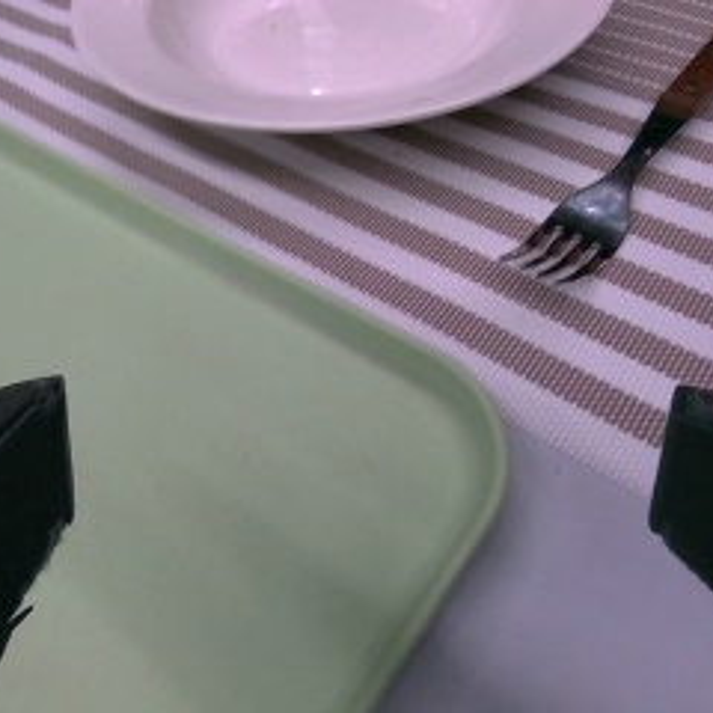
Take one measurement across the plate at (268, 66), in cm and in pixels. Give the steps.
True span ≈ 15.6 cm
Opposite edges: (90, 66), (551, 66)
Apparent span = 551 - 90 = 461 px
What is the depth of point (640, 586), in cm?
14.7
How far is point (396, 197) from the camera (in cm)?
22.7
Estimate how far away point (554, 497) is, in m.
0.161
